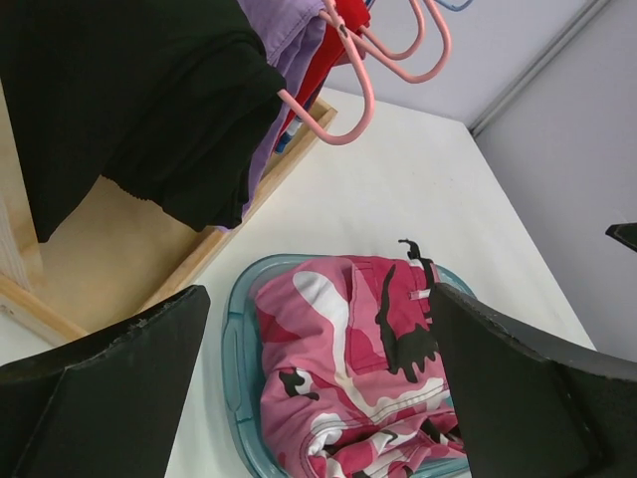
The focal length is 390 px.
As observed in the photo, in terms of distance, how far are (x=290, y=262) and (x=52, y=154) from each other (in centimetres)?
27.3

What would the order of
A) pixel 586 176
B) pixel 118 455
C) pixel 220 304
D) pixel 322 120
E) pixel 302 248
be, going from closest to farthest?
pixel 118 455 → pixel 220 304 → pixel 302 248 → pixel 322 120 → pixel 586 176

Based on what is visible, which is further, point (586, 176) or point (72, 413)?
point (586, 176)

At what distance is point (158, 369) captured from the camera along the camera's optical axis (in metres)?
0.10

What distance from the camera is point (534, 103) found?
965mm

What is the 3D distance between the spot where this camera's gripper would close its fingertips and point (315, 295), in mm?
290

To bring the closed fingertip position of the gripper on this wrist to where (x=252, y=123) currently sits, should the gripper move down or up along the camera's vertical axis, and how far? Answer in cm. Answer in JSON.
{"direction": "up", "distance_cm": 8.5}

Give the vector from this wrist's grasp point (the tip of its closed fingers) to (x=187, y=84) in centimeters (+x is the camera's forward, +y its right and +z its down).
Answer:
(4.0, -6.4, -9.5)

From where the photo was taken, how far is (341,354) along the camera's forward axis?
1.461 ft

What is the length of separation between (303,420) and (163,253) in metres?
0.26

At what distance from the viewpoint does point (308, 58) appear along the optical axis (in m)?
0.26

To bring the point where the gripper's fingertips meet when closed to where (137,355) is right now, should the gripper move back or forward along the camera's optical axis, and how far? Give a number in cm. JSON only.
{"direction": "back", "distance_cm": 5.7}

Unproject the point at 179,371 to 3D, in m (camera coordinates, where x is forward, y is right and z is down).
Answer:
(0.120, -0.044, 0.040)

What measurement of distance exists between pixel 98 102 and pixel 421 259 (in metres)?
0.43

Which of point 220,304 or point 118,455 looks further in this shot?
point 220,304

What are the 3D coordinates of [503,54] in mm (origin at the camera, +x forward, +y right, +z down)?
(911, 428, -444)

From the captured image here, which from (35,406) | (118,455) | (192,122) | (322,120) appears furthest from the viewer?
(322,120)

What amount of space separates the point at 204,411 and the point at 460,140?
888 millimetres

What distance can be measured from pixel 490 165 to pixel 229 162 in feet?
3.26

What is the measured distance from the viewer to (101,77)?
19.4 cm

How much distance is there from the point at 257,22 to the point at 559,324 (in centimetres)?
79.8

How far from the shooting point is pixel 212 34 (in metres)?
0.18

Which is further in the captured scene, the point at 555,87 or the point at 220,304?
the point at 555,87

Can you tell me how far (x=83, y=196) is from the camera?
274 mm

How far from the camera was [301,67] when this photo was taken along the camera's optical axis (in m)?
0.27

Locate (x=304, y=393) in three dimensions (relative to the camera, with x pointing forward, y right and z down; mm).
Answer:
(391, -18, 153)

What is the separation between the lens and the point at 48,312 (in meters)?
0.35
